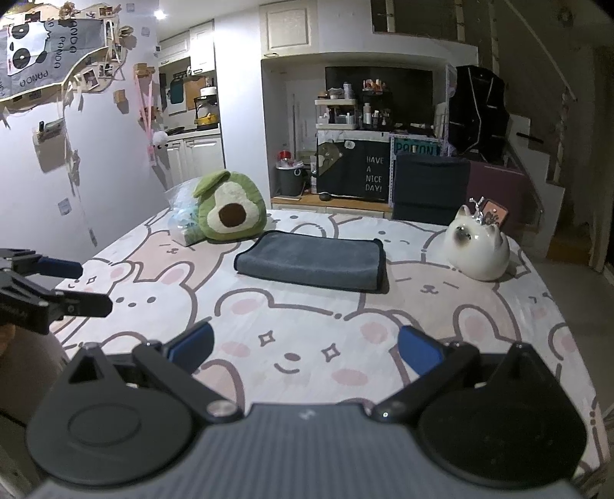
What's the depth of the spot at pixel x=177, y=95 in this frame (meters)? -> 2.673m
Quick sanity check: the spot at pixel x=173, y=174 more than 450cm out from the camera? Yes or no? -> no
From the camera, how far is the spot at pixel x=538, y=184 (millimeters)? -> 1681mm
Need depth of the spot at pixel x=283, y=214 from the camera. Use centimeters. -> 85.5cm
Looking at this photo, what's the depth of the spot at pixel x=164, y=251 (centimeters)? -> 69.1cm
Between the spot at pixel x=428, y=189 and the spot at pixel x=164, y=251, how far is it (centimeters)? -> 117.2cm
